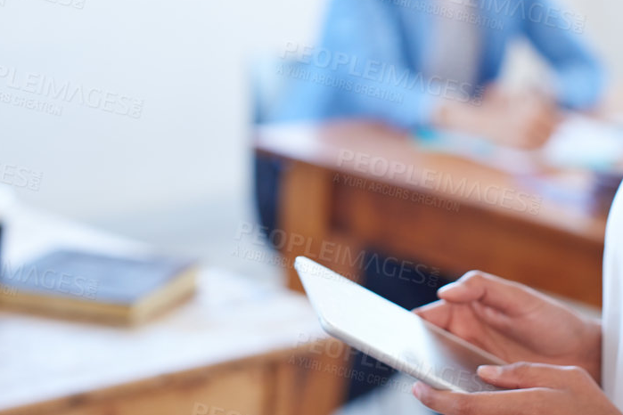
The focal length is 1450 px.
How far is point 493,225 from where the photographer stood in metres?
2.40

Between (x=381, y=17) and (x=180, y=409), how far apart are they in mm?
1508

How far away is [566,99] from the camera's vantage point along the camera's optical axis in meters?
3.21

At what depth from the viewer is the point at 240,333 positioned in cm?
181

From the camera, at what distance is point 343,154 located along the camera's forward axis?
2.64 meters

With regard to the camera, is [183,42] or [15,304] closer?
[15,304]

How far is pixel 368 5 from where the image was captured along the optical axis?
303 cm

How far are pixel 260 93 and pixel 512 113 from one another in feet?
1.85

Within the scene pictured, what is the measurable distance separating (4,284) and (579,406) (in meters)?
1.03

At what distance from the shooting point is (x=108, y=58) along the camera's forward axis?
3879mm

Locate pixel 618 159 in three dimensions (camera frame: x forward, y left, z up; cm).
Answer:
(243, -52, 8)

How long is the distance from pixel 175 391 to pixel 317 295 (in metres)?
0.65

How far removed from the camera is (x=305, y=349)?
1.78m

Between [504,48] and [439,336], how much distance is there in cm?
221

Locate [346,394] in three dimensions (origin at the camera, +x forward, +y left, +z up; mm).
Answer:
(2852, -68, -360)

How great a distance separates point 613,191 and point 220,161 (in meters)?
2.04

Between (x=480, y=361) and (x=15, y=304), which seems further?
(x=15, y=304)

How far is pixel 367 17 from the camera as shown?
3022 millimetres

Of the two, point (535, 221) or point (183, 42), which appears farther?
point (183, 42)

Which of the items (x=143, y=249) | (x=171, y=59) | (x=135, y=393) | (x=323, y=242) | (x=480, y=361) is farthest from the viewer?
(x=171, y=59)

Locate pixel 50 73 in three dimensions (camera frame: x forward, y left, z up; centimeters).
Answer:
(376, 67, 35)

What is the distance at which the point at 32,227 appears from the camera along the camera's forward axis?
216 cm

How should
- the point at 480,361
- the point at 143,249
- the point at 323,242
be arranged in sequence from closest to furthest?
the point at 480,361
the point at 143,249
the point at 323,242
